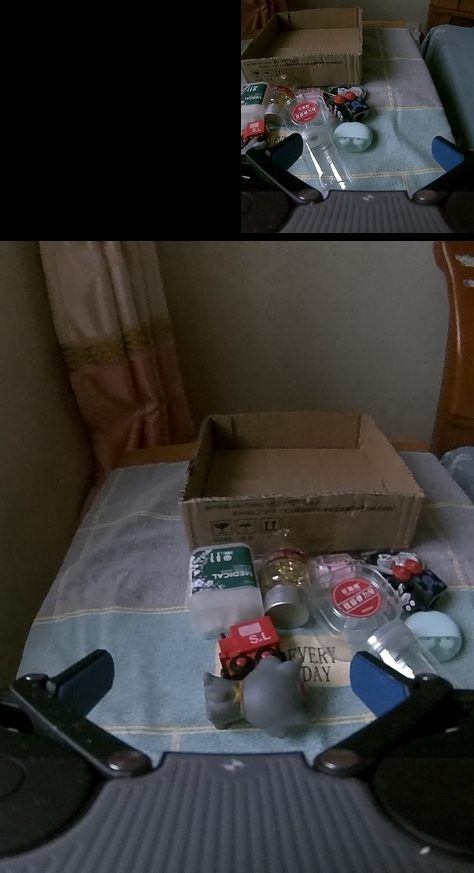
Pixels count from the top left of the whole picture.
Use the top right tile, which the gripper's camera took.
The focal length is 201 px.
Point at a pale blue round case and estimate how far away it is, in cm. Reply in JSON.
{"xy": [351, 136], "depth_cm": 29.7}
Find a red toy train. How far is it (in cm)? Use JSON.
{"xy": [254, 133], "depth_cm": 28.4}
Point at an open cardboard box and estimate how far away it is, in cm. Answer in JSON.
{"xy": [302, 64], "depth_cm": 35.4}
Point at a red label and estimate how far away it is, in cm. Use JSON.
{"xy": [307, 113], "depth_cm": 30.5}
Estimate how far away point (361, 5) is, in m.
0.999
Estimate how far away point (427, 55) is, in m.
0.892
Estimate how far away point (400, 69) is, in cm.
44.8
